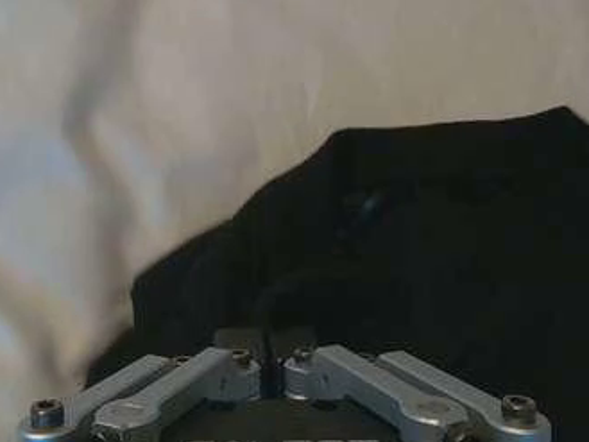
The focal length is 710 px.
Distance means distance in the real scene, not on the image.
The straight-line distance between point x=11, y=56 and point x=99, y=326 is 120 millimeters.
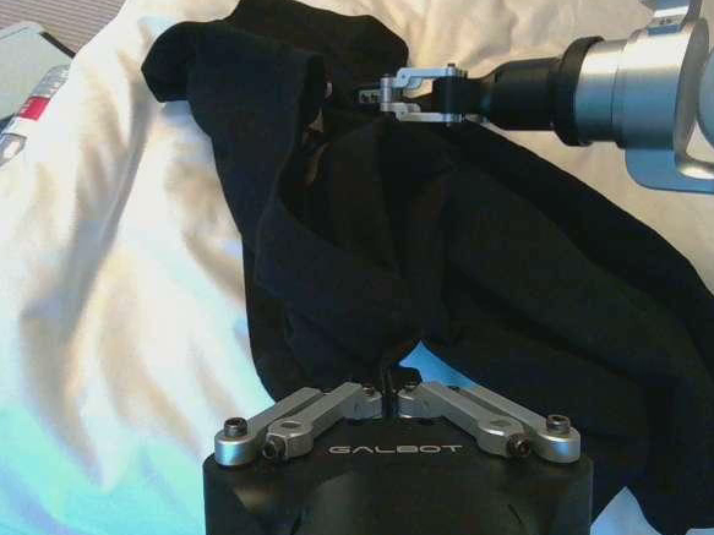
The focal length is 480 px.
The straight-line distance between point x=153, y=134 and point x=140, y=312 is 154 millimeters.
